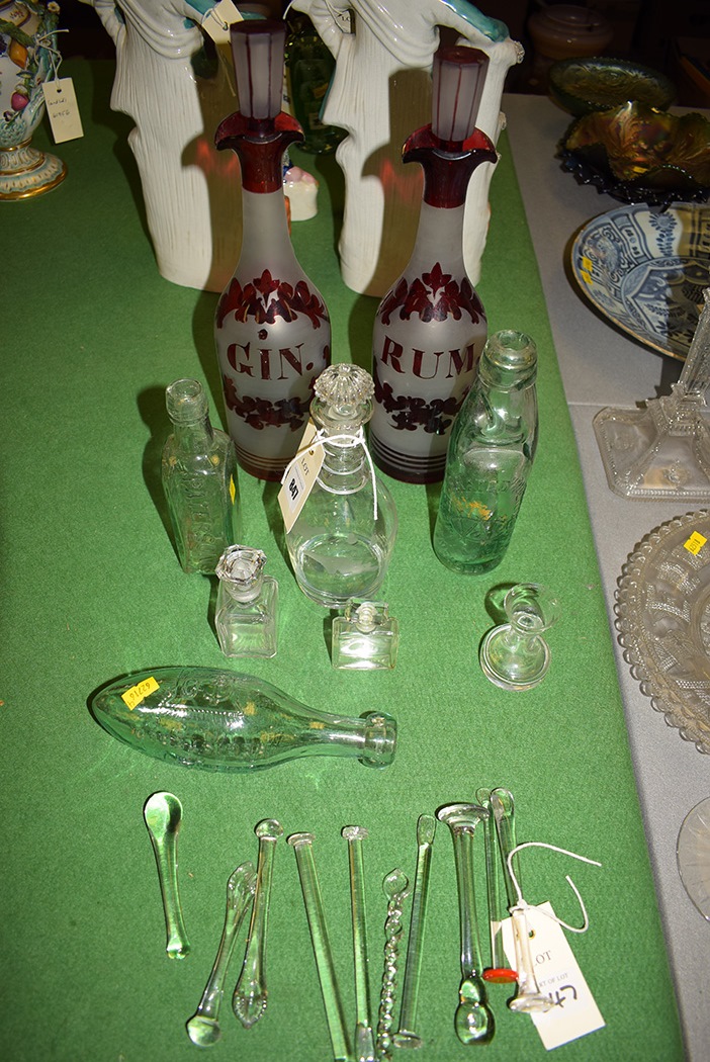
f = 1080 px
A ruler laid along the bulbous glass vessel @ (233, 720) would read about 210 millimeters.
The physical width of the small green glass bottle @ (489, 457) comes out to 62 millimeters.
The width of the bulbous glass vessel @ (233, 720) is 66 millimeters.
Width-wise, the small glass bottle with stopper @ (343, 498) comes in at 84 millimeters.
